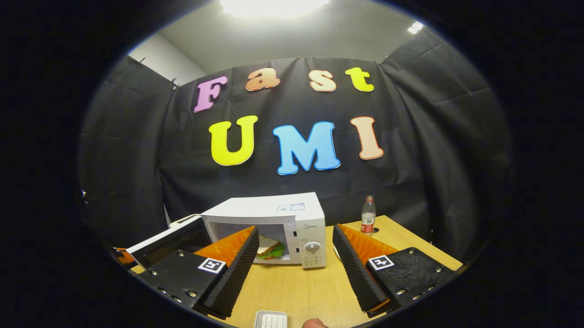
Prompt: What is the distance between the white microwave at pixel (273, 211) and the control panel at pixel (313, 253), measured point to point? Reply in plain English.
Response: Best guess: 19.5 centimeters.

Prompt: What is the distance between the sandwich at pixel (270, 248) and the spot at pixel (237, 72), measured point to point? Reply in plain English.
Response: Best guess: 125.8 centimeters.

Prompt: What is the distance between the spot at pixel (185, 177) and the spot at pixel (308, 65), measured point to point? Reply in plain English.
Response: Best guess: 125.6 centimeters.

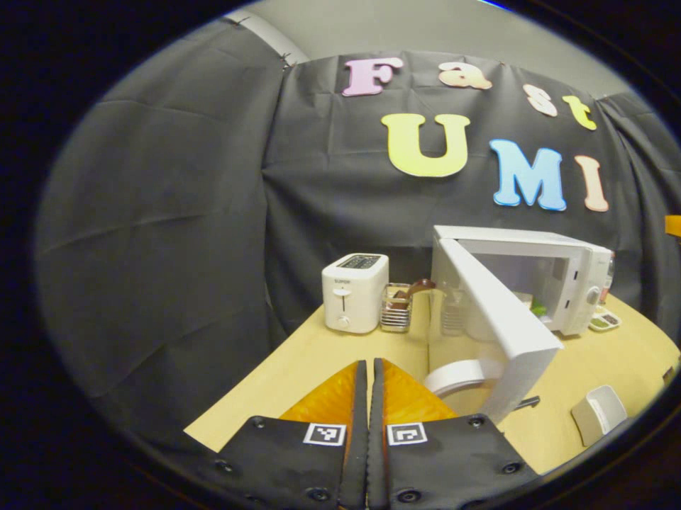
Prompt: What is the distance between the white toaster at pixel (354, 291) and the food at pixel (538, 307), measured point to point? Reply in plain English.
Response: Best guess: 47.2 centimeters.

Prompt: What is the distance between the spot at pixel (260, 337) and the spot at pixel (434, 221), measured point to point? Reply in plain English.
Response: Best guess: 84.1 centimeters.

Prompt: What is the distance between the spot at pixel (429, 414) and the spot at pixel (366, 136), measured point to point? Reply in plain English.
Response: Best guess: 93.2 centimeters.

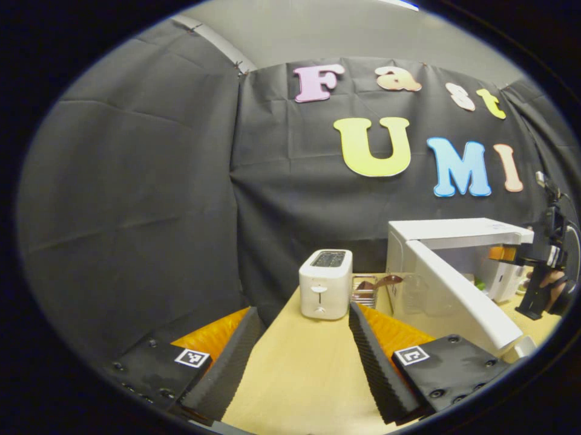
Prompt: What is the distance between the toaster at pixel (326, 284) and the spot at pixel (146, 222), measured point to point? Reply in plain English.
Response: Best guess: 55.4 centimeters.

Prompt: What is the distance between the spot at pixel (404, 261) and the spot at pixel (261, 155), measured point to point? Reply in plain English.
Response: Best guess: 74.8 centimeters.

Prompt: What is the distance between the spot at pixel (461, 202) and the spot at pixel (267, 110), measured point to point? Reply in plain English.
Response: Best guess: 109.5 centimeters.

